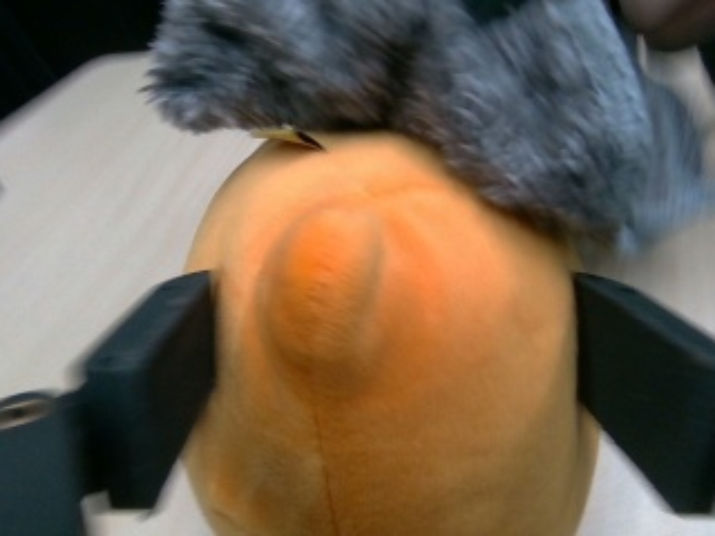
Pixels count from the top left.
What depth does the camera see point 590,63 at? About 9.3cm.
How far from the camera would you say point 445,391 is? About 7.4cm.
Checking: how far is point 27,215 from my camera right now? About 34.7cm.
